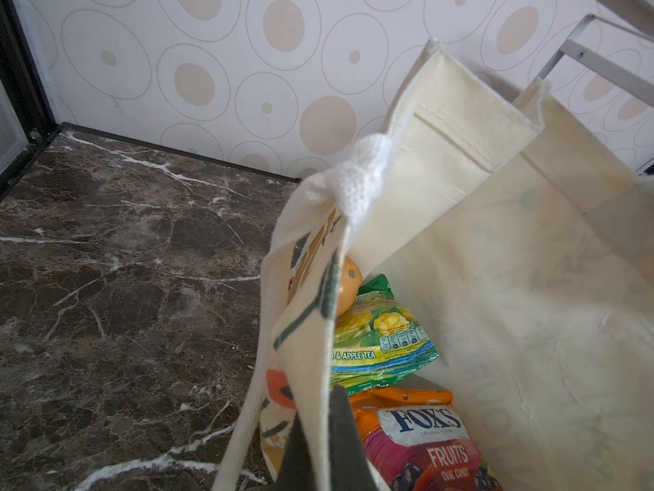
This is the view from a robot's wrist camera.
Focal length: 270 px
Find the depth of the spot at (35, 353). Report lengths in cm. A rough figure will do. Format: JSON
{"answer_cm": 24}
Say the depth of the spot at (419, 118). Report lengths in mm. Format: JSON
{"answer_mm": 145}
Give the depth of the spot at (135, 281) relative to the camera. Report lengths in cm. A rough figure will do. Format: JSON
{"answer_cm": 31}
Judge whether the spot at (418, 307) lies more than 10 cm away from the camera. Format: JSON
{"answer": true}
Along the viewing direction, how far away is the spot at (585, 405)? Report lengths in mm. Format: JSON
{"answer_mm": 204}
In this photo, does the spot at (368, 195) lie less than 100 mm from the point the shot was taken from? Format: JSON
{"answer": true}
